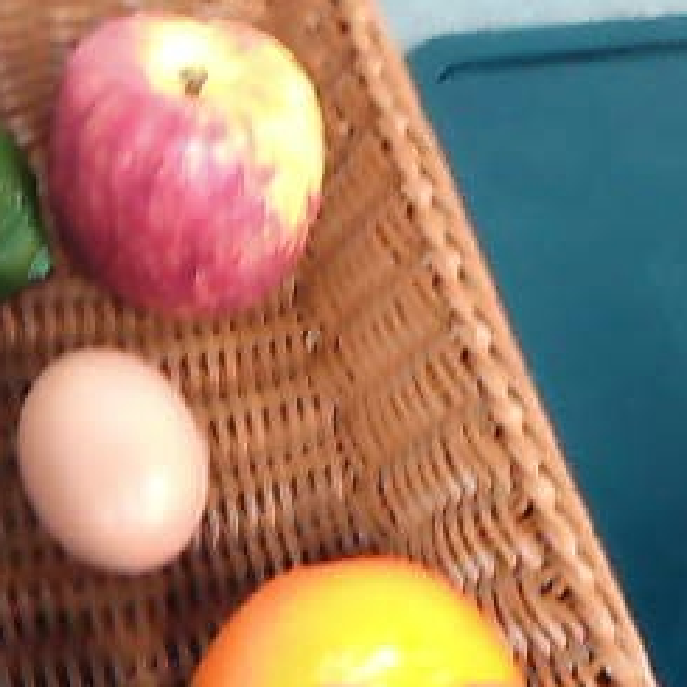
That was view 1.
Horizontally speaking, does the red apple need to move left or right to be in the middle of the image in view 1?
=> right
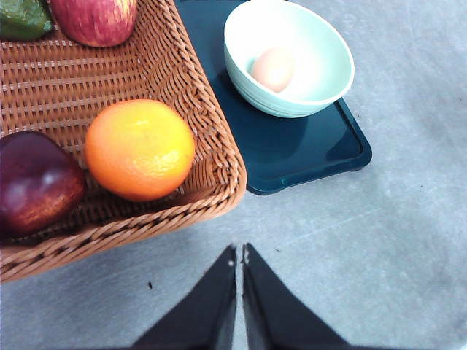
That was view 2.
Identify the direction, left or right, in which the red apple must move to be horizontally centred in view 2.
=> right
